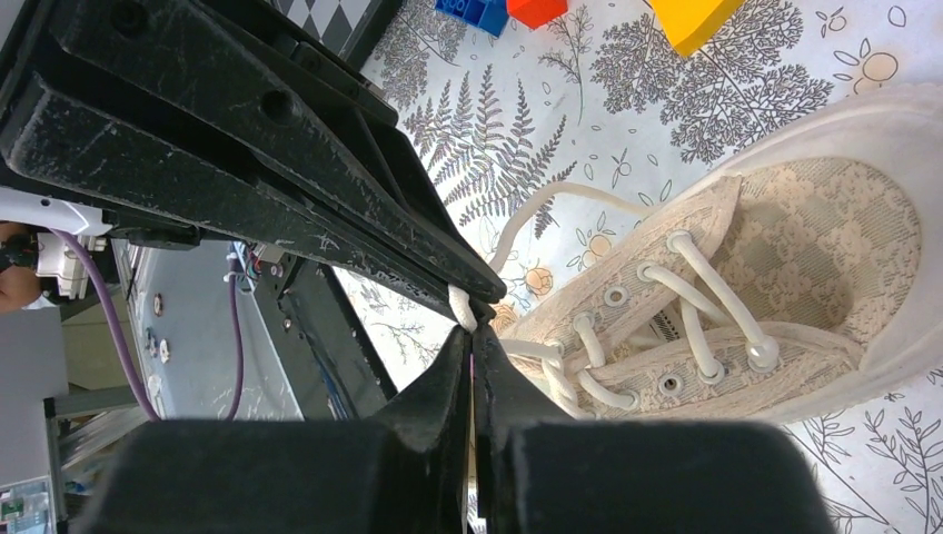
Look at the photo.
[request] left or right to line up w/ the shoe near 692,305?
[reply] Right
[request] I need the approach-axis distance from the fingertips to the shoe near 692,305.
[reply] 1.9 cm
